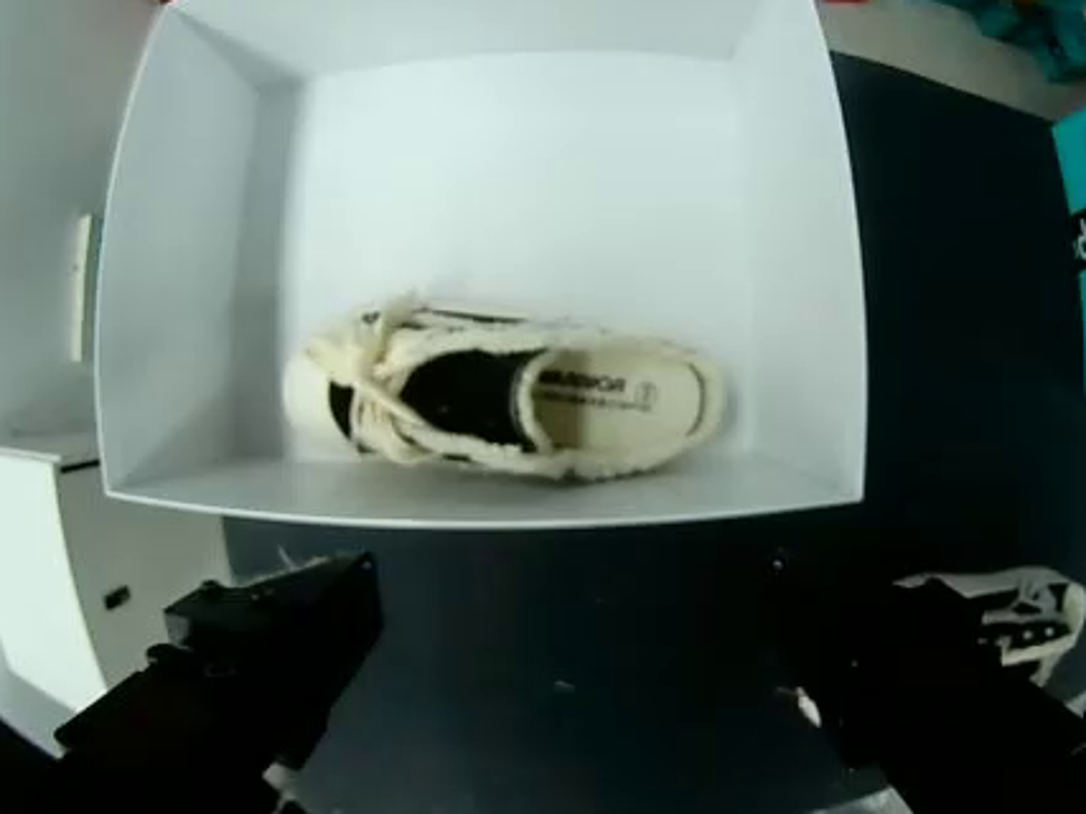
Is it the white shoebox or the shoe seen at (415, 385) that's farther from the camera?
The white shoebox
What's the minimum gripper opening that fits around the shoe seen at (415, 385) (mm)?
74 mm
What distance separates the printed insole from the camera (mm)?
317 mm
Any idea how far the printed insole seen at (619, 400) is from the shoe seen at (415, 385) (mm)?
118 mm
